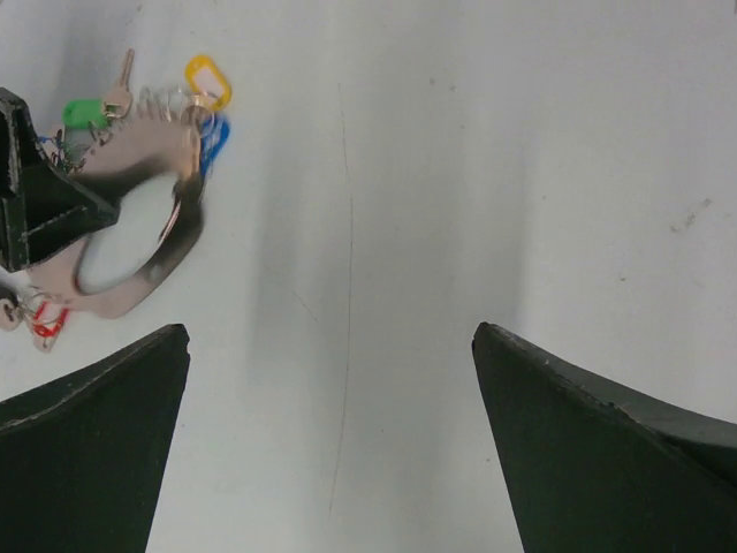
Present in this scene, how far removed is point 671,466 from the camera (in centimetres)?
6.7

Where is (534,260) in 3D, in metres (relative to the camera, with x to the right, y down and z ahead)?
(0.086, -0.008, 0.266)

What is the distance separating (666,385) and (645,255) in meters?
0.063

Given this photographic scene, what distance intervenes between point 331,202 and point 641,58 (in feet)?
0.591

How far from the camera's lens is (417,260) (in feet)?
0.928

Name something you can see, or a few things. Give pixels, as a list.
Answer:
- keyring (151, 150)

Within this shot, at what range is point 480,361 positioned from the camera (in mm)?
147

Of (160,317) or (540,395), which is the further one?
(160,317)

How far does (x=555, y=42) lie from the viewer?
0.276 meters

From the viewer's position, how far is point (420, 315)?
0.916ft

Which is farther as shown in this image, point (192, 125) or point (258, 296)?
point (192, 125)

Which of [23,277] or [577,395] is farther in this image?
[23,277]

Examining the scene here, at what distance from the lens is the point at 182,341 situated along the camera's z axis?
0.470ft

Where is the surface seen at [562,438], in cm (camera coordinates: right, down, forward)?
(3.7, 3.1, 9.6)

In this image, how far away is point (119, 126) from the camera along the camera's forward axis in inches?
13.95

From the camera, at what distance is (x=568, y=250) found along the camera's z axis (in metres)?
0.263

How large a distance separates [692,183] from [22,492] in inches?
11.28

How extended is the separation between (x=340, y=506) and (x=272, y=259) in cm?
15.1
